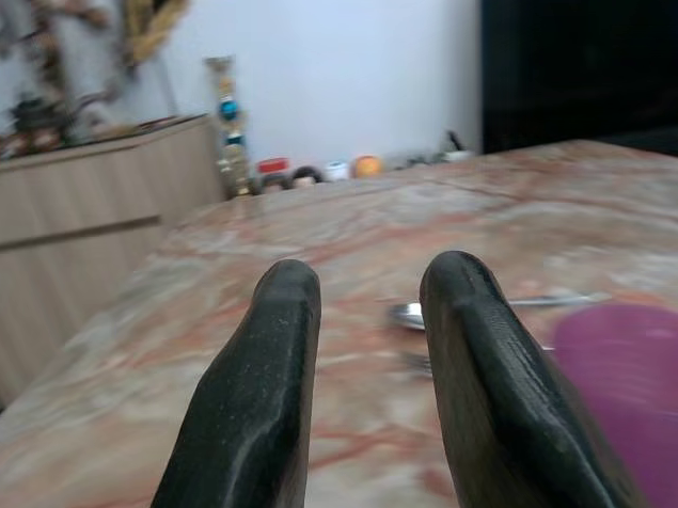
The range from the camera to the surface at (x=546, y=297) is 373 mm.
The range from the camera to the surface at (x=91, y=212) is 925 mm.
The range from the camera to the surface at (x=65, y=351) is 433 mm.
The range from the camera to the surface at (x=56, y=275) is 1002 mm.
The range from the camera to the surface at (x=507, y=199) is 638 mm.
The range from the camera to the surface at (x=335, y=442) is 267 mm.
